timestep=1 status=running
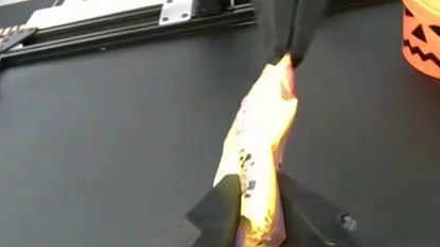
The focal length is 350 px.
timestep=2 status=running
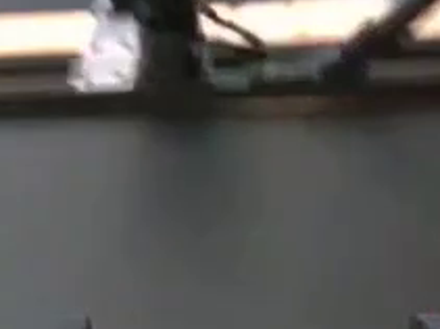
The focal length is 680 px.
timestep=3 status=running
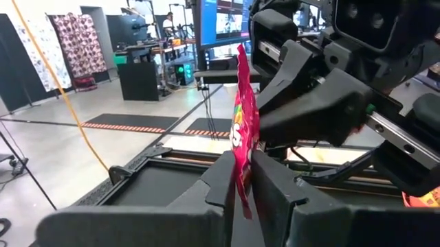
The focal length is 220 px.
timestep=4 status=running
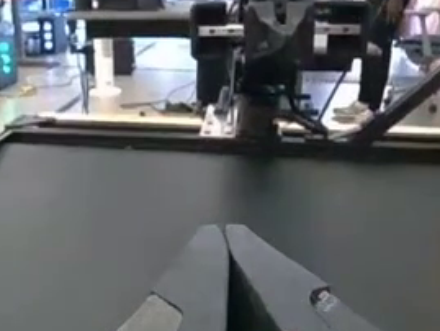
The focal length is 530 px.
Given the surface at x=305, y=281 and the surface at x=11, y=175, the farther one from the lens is the surface at x=11, y=175.
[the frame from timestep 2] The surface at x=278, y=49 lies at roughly 24.3 inches from the camera.
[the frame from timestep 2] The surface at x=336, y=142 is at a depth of 21.2 inches.
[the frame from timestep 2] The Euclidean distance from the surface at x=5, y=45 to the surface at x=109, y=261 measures 12.4 inches.
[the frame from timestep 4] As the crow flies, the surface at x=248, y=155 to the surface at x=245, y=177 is 3.5 inches.
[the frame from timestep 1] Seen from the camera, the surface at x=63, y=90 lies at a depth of 20.0 inches.
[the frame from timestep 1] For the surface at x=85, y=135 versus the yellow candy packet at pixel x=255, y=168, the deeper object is the surface at x=85, y=135.
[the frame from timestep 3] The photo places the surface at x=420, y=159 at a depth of 5.2 inches.
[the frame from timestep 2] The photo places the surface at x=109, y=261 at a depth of 17.5 inches.
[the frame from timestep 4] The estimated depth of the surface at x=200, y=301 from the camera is 2.9 inches.
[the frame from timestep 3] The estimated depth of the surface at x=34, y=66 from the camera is 187.4 inches.
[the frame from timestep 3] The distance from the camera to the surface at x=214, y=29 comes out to 46.2 inches.
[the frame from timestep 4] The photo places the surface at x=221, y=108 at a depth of 35.3 inches.
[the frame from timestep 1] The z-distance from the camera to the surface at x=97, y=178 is 15.1 inches.
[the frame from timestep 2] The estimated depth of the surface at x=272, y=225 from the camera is 18.3 inches.
